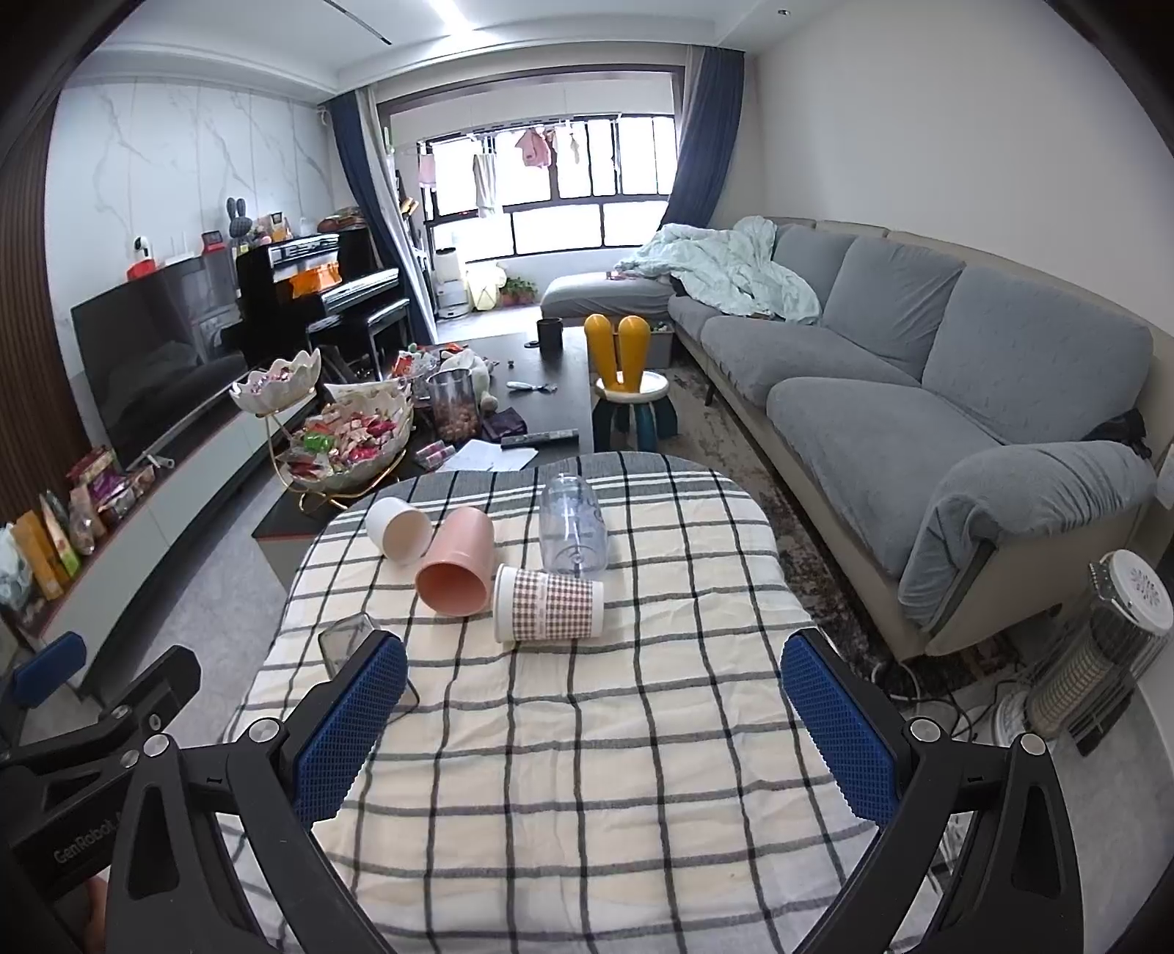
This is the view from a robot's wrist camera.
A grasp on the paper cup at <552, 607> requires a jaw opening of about 0.06m.
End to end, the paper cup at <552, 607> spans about 0.09m.
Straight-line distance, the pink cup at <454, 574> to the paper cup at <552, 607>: 0.12m.
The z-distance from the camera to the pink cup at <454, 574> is 0.43m.
